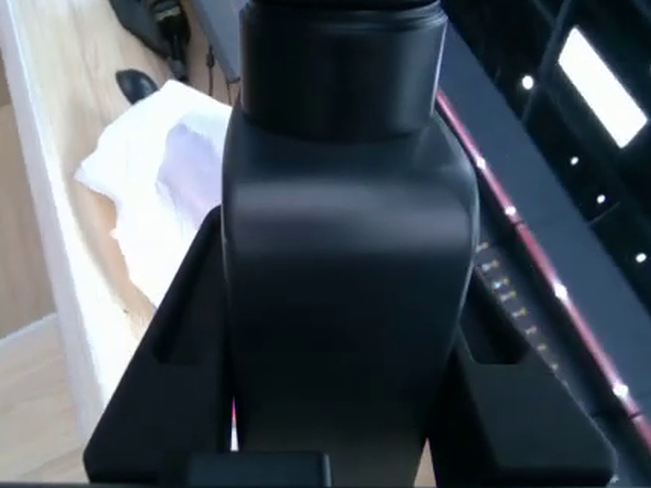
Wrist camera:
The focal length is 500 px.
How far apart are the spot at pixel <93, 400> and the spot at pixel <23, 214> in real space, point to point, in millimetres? Approximately 884 millimetres.
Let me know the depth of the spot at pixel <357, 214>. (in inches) It's roughly 2.6 inches from the lens.
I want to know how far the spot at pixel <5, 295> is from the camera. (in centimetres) The spot at pixel <5, 295> sits about 96.5 centimetres away.
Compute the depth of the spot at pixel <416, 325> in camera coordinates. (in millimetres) That's 75 millimetres.
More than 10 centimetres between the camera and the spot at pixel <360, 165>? nope
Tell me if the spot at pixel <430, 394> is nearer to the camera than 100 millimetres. yep
